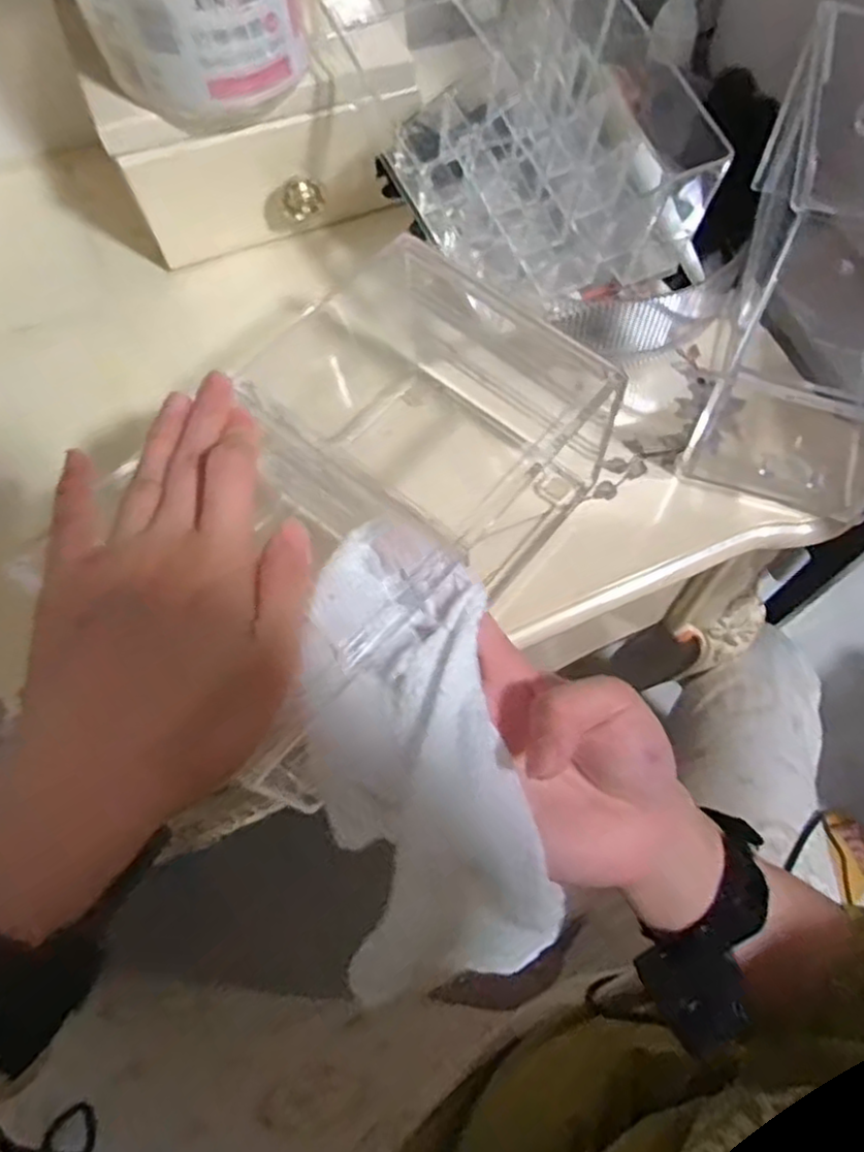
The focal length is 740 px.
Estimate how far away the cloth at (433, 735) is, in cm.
28.0
